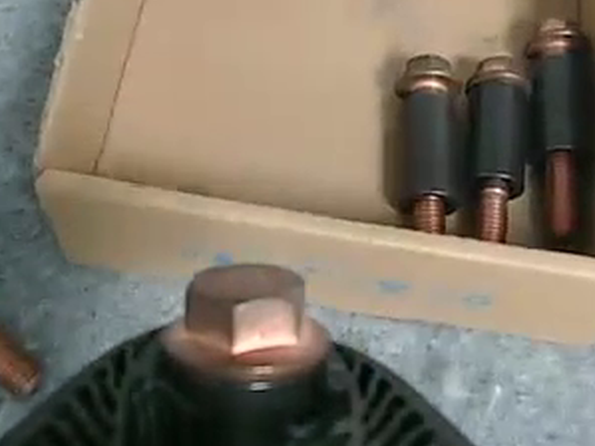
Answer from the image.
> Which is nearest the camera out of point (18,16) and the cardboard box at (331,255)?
The cardboard box at (331,255)
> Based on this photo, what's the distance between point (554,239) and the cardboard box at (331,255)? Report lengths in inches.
About 3.3 inches
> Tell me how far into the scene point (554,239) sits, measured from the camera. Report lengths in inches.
About 10.6 inches
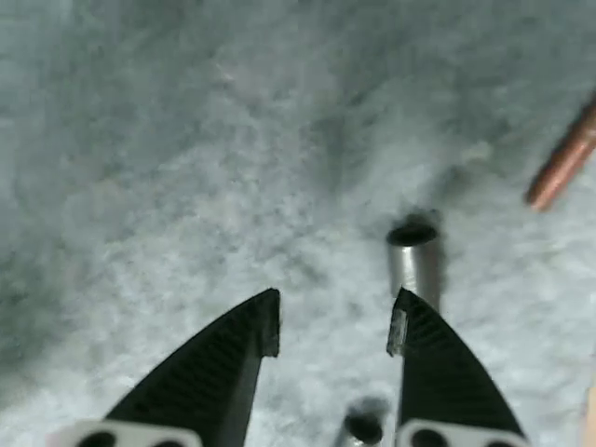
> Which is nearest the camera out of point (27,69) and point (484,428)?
Point (484,428)
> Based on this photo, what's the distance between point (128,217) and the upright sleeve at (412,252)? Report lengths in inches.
About 3.8 inches
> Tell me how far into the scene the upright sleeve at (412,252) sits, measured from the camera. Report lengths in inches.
About 5.6 inches
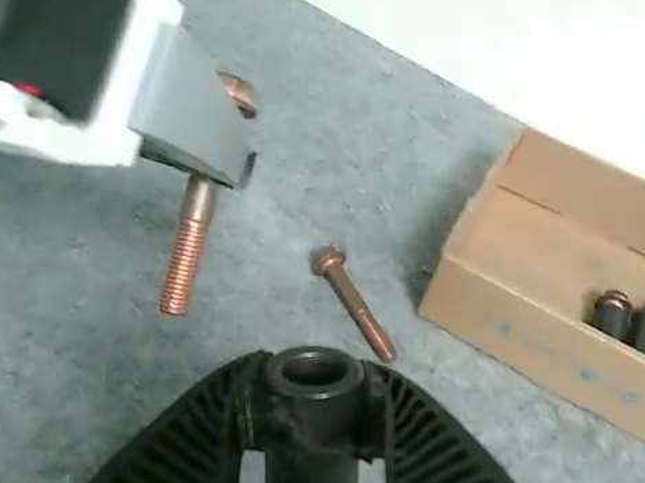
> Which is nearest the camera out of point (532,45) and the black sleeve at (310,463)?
The black sleeve at (310,463)
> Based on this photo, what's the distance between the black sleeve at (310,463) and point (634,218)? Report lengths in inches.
About 14.4 inches
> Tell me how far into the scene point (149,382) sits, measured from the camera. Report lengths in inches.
About 11.5 inches
